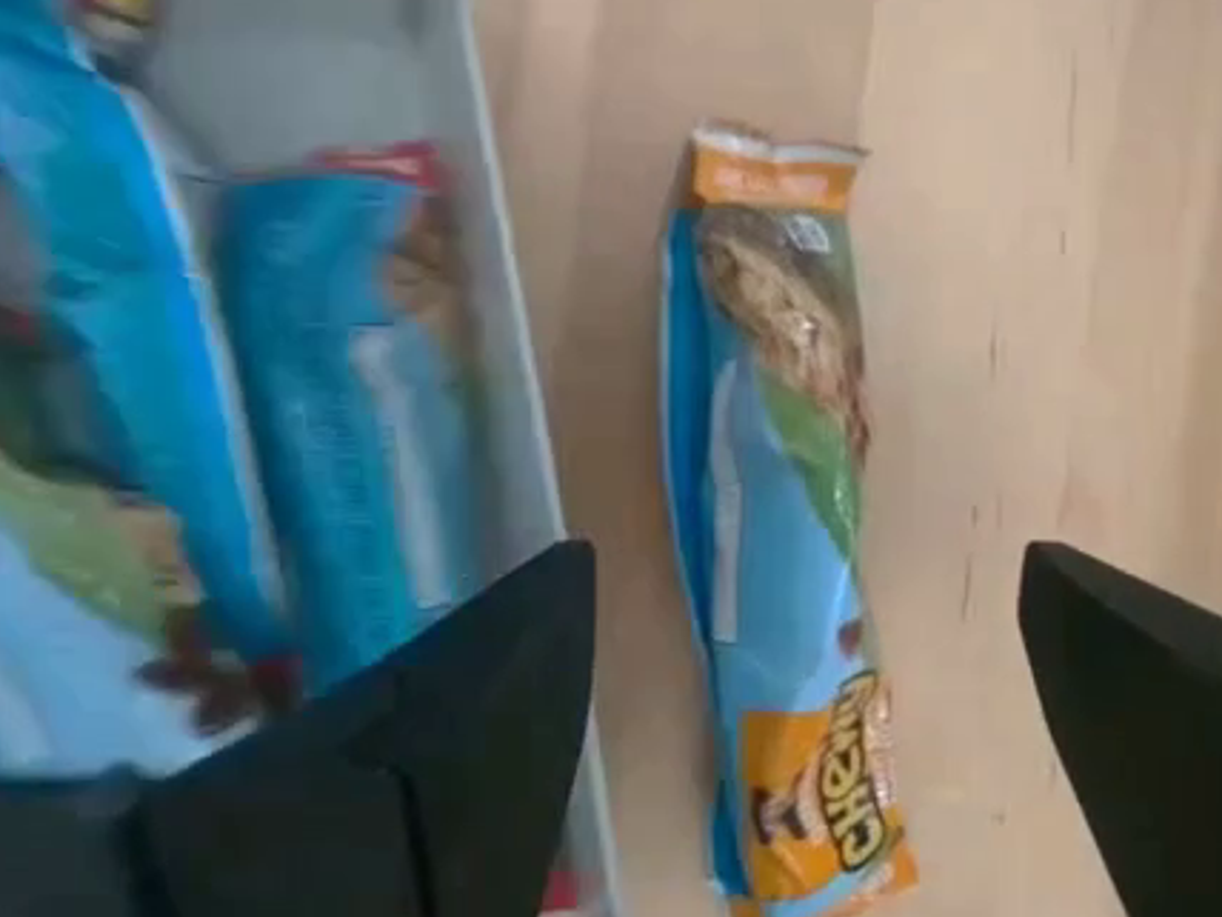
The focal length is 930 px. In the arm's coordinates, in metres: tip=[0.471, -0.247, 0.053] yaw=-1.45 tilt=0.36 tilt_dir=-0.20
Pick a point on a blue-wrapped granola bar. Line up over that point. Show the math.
Blue-wrapped granola bar: pixel (780, 518)
Spot straight below the gripper: (757, 565)
Offset right in the image: about 0.003 m
Offset up in the image: about 0.007 m
Image right, in the arm's axes = (cos(yaw), sin(yaw)) = (cos(-1.45), sin(-1.45)) = (0.121, -0.993)
Image up, in the arm's axes = (-sin(yaw), cos(yaw)) = (0.993, 0.121)
Move = offset right * image right + offset up * image up = 0.003 * (0.121, -0.993) + 0.007 * (0.993, 0.121) = (0.007, -0.002) m
New position = tip + move = (0.471, -0.247) + (0.007, -0.002) = (0.478, -0.249) m
Distance to move = sqrt(0.007^2 + (-0.002)^2) = 0.007 m
Already lined up (within 0.02 m)? 0.007 < 0.02, so yes
